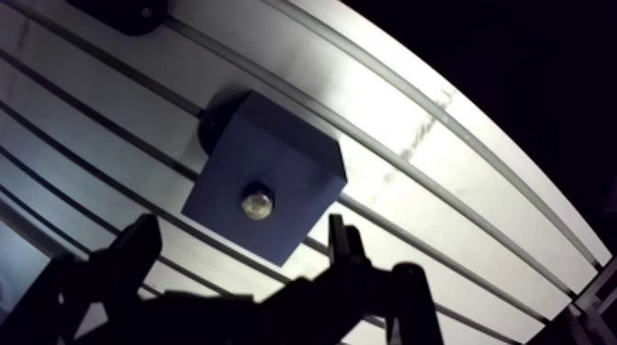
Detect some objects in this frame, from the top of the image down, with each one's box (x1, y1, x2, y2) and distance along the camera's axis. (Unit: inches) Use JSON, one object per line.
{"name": "black plastic part", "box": [197, 92, 250, 155], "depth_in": 9.6}
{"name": "blue box", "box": [183, 93, 346, 265], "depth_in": 7.4}
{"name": "silver bolt", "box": [241, 192, 274, 220], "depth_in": 7.7}

